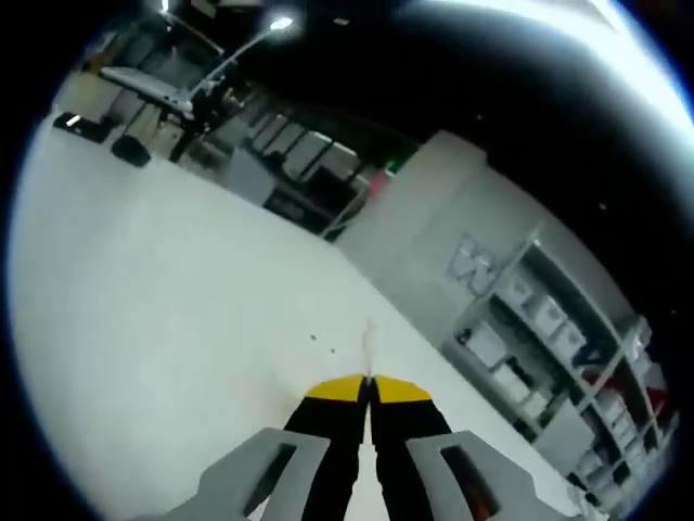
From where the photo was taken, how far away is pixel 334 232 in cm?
290.0

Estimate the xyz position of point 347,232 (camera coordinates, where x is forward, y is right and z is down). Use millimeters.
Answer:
(2822, -161, -457)

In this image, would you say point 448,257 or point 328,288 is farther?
point 448,257

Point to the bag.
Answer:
[369, 342]

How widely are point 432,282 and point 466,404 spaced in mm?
739

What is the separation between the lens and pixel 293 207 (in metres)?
2.207

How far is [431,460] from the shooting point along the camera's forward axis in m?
0.044

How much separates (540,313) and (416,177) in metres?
2.055

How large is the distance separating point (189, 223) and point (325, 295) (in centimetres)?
30.9

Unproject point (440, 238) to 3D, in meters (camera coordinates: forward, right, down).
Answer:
(2.609, 0.952, -0.375)

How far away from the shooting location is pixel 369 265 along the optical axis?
8.761 feet

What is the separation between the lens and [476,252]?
7.968ft

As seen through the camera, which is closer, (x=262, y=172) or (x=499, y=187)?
(x=262, y=172)

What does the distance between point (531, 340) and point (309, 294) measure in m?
2.637

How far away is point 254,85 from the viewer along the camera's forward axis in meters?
2.921

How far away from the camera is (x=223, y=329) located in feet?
0.646

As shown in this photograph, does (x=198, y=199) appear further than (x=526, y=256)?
No

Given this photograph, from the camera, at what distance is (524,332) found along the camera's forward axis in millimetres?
2041
